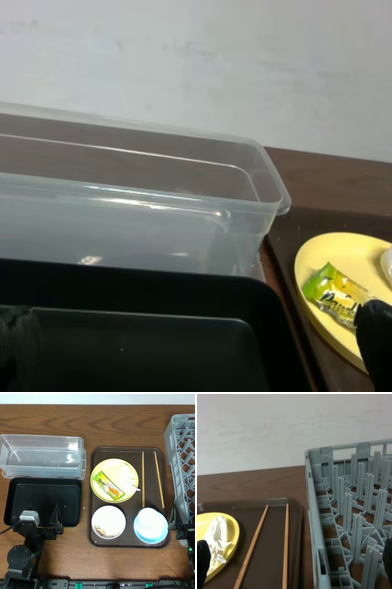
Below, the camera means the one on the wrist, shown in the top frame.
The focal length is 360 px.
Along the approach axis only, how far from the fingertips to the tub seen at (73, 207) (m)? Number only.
0.17

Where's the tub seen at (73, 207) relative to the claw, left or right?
left

